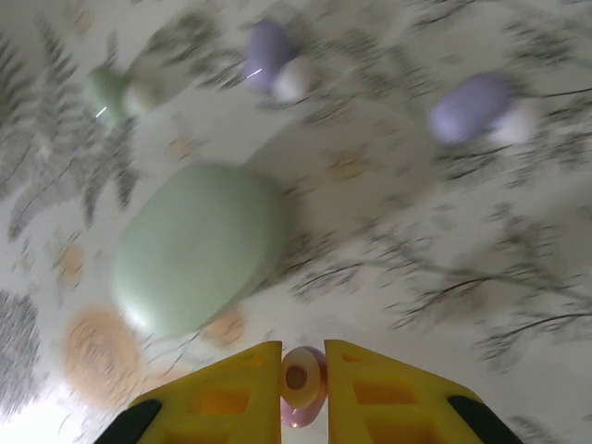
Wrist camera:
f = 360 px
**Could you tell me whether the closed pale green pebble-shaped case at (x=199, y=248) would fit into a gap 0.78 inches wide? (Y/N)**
N

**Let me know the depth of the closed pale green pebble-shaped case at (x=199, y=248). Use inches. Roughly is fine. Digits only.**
4

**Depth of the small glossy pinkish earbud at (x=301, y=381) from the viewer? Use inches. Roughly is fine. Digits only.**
3

